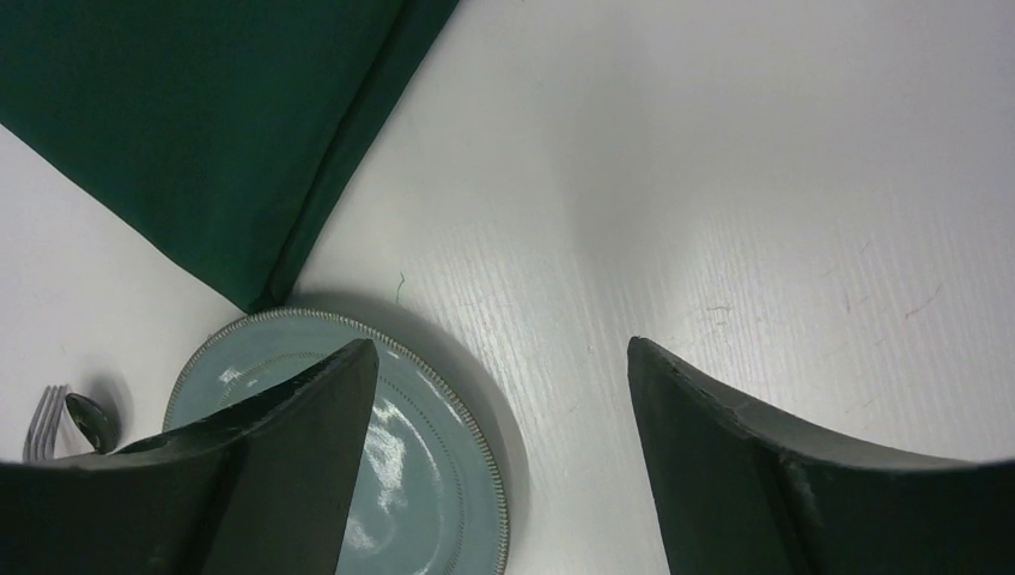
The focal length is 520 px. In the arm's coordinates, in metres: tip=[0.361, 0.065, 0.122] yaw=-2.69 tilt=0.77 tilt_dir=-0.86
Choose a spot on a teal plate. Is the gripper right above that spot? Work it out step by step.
Teal plate: pixel (427, 514)
Where the gripper would land: (557, 291)
Gap right in the picture ~ -0.070 m
Gap up in the picture ~ -0.129 m
Picture right, in the arm's axes = (cos(yaw), sin(yaw)) = (cos(-2.69), sin(-2.69)) = (-0.900, -0.436)
Picture up, in the arm's axes = (-sin(yaw), cos(yaw)) = (0.436, -0.900)
Move = gap right * picture right + gap up * picture up = -0.070 * (-0.900, -0.436) + (-0.129) * (0.436, -0.900) = (0.007, 0.147) m
New position = tip + move = (0.361, 0.065) + (0.007, 0.147) = (0.368, 0.212) m
Distance to move = sqrt(0.007**2 + 0.147**2) = 0.147 m
Lined up (within 0.02 m)? 0.147 >= 0.02, so no
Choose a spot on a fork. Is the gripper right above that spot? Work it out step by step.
Fork: pixel (40, 440)
Where the gripper would land: (557, 291)
Gap right in the picture ~ -0.350 m
Gap up in the picture ~ -0.114 m
Picture right, in the arm's axes = (cos(yaw), sin(yaw)) = (cos(-2.69), sin(-2.69)) = (-0.900, -0.436)
Picture up, in the arm's axes = (-sin(yaw), cos(yaw)) = (0.436, -0.900)
Move = gap right * picture right + gap up * picture up = -0.350 * (-0.900, -0.436) + (-0.114) * (0.436, -0.900) = (0.265, 0.255) m
New position = tip + move = (0.361, 0.065) + (0.265, 0.255) = (0.626, 0.320) m
Distance to move = sqrt(0.265**2 + 0.255**2) = 0.368 m
Lined up (within 0.02 m)? 0.368 >= 0.02, so no
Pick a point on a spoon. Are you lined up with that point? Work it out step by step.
Spoon: pixel (96, 424)
Where the gripper would land: (557, 291)
Gap right in the picture ~ -0.297 m
Gap up in the picture ~ -0.096 m
Picture right, in the arm's axes = (cos(yaw), sin(yaw)) = (cos(-2.69), sin(-2.69)) = (-0.900, -0.436)
Picture up, in the arm's axes = (-sin(yaw), cos(yaw)) = (0.436, -0.900)
Move = gap right * picture right + gap up * picture up = -0.297 * (-0.900, -0.436) + (-0.096) * (0.436, -0.900) = (0.225, 0.216) m
New position = tip + move = (0.361, 0.065) + (0.225, 0.216) = (0.586, 0.281) m
Distance to move = sqrt(0.225**2 + 0.216**2) = 0.312 m
Lined up (within 0.02 m)? 0.312 >= 0.02, so no
